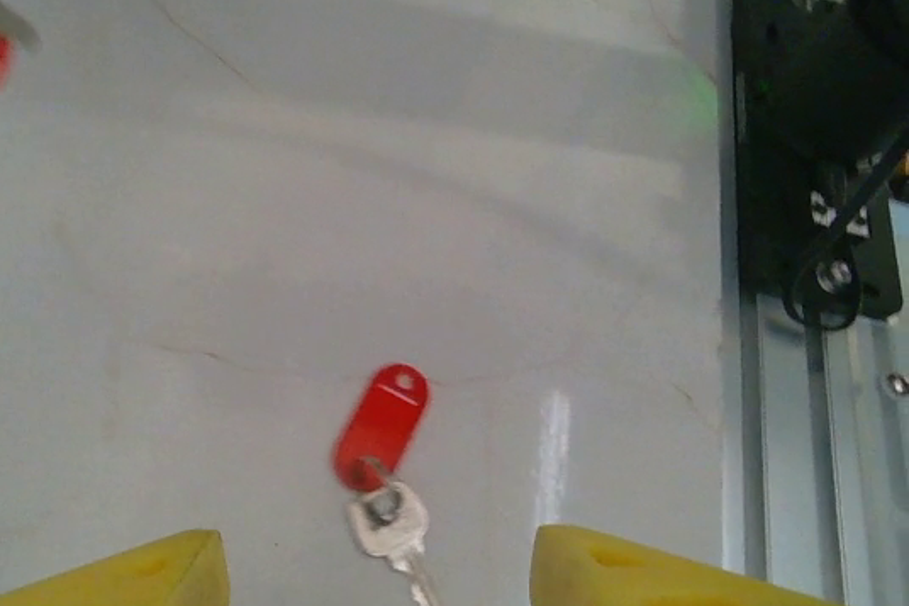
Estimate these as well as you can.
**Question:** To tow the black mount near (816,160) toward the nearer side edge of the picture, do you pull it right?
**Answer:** Yes.

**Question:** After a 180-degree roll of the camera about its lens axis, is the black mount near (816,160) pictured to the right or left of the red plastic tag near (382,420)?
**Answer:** Left.

